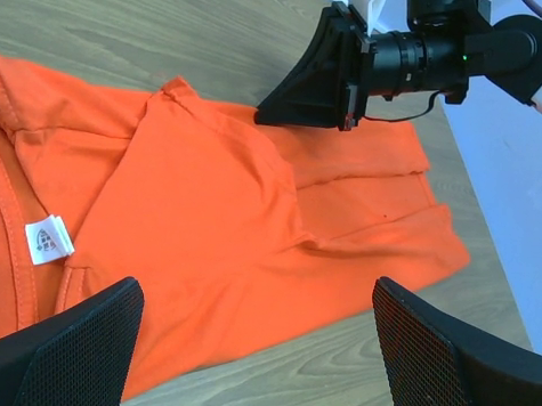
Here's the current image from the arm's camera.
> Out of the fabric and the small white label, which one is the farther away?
fabric
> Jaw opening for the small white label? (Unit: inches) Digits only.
1.0
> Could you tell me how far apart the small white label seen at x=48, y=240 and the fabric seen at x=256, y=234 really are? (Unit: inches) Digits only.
6.9
